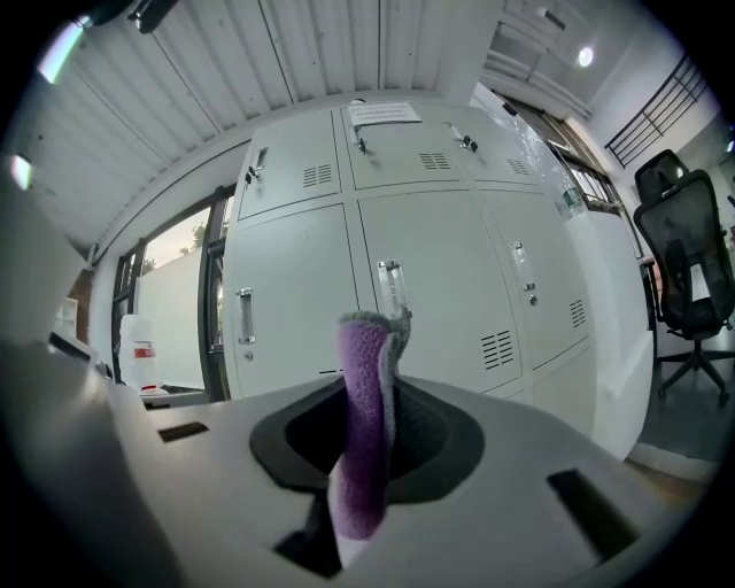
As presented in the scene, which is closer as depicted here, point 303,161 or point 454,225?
point 454,225

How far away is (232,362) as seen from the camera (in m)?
0.280

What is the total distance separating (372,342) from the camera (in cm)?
9.1

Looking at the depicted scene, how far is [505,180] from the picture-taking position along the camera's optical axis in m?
0.345

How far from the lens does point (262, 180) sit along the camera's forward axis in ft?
1.203

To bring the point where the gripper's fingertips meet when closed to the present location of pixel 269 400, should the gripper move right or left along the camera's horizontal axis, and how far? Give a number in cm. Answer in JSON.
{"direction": "left", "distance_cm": 3.4}

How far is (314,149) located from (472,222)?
17.19 inches

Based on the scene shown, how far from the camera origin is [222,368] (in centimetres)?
102.5

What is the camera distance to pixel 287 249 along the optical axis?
322 mm

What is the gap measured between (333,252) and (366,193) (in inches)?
5.90

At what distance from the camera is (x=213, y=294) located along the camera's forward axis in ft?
3.555

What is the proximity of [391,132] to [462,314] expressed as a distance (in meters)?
0.503

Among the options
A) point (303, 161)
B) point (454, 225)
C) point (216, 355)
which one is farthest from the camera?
point (216, 355)

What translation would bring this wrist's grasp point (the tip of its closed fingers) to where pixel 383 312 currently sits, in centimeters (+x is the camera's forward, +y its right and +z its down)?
(18.4, 3.2, -1.4)

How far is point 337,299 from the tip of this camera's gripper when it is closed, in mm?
201

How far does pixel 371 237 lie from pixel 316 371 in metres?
0.261

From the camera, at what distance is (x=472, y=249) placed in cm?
30.9

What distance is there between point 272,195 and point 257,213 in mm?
54

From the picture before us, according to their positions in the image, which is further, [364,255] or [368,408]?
[364,255]

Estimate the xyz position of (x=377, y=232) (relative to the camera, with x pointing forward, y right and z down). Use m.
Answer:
(0.321, 0.017, -0.110)

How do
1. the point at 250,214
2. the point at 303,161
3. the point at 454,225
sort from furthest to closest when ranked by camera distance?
the point at 303,161, the point at 250,214, the point at 454,225

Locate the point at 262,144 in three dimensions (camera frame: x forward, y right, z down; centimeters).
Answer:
(40.4, -33.7, -46.5)

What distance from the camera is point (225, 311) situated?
30.1 centimetres

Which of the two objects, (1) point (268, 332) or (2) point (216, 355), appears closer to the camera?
(1) point (268, 332)

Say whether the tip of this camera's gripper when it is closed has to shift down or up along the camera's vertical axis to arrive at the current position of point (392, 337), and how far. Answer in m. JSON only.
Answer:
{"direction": "up", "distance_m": 0.027}

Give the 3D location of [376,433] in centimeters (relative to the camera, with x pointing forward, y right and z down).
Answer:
(8.0, 0.4, 7.9)

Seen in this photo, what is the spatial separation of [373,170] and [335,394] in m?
0.429
